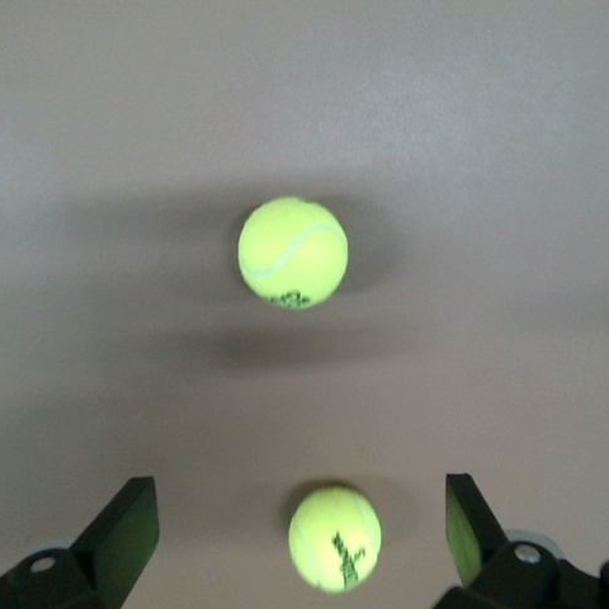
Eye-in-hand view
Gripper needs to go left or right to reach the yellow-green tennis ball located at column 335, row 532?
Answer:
Right.
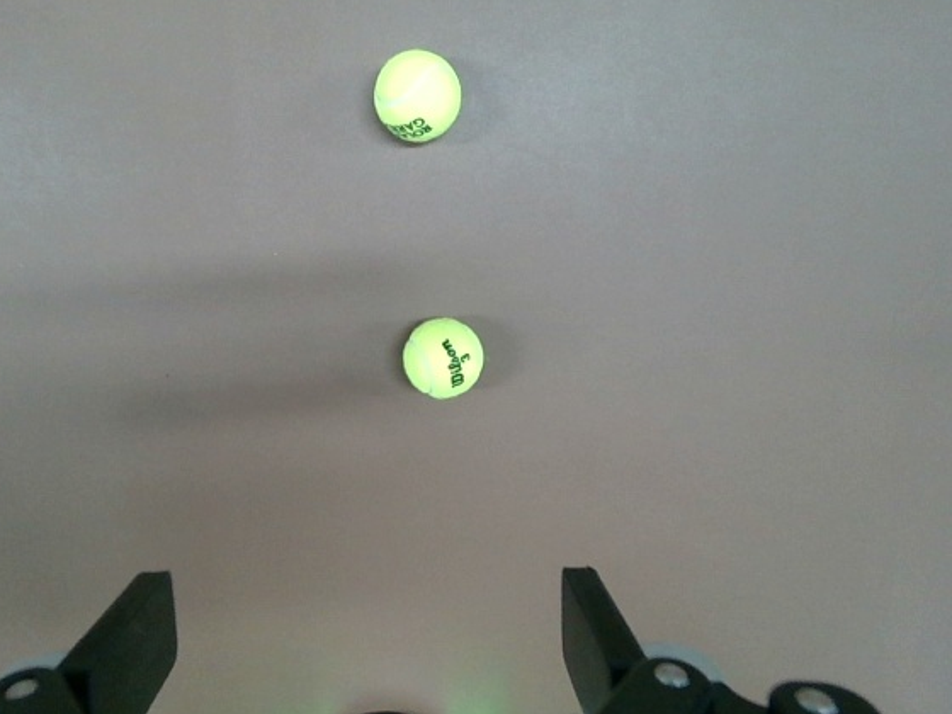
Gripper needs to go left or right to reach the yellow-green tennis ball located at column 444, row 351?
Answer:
Right.
